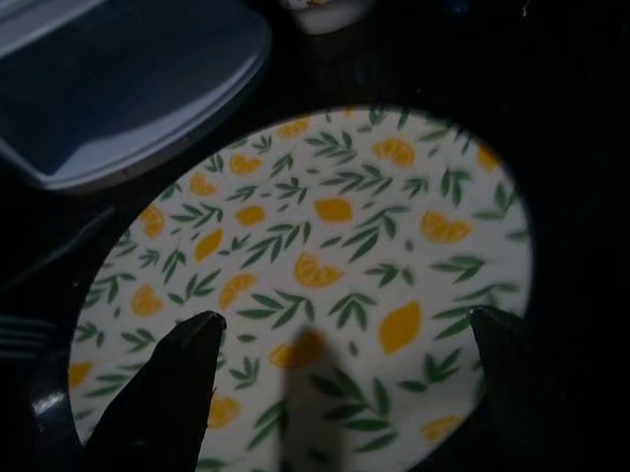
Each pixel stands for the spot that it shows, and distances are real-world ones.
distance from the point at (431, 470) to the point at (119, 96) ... 35.2 centimeters
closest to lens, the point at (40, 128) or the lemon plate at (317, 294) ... the lemon plate at (317, 294)
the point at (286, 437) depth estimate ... 13.7 centimeters
